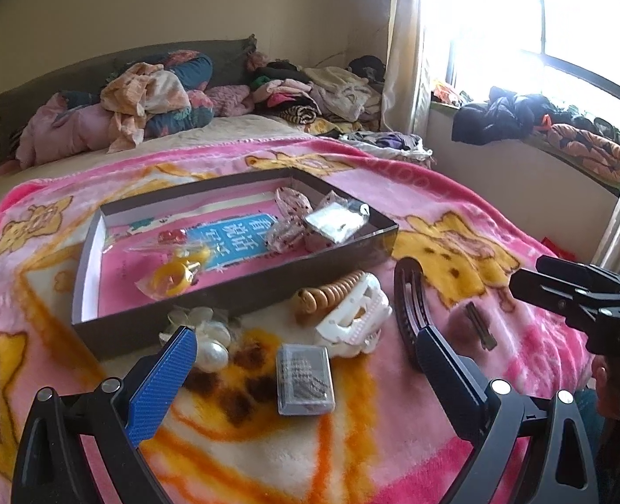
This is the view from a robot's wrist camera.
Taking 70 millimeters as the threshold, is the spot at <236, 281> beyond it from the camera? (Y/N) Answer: Y.
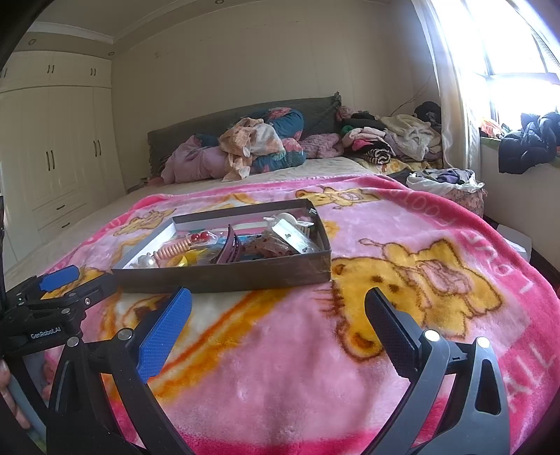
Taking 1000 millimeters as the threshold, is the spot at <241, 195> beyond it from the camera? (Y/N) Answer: N.
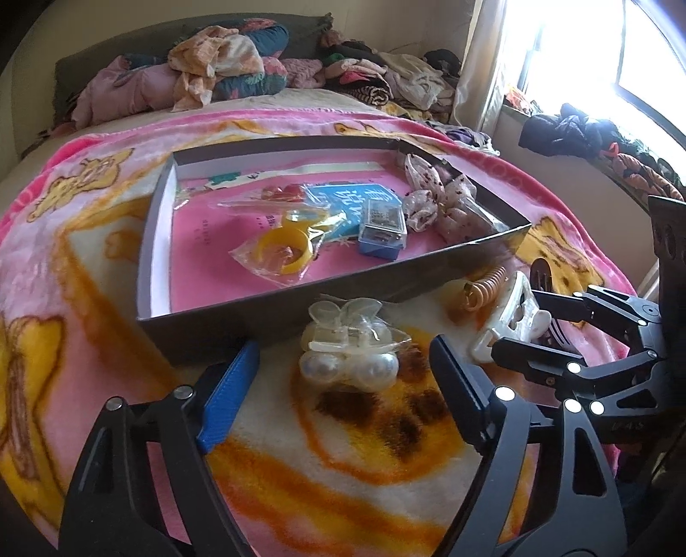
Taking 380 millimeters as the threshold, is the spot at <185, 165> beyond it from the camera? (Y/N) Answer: N.
